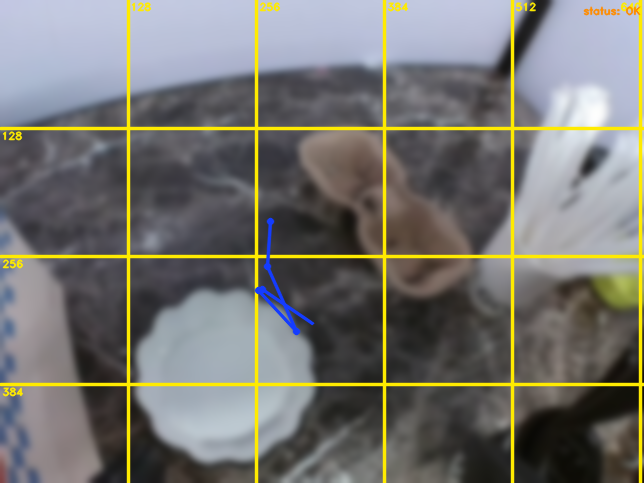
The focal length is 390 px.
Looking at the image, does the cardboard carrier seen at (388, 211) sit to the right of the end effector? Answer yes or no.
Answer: Yes
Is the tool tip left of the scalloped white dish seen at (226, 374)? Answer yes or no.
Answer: No
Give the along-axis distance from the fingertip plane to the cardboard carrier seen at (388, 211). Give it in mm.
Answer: 298 mm
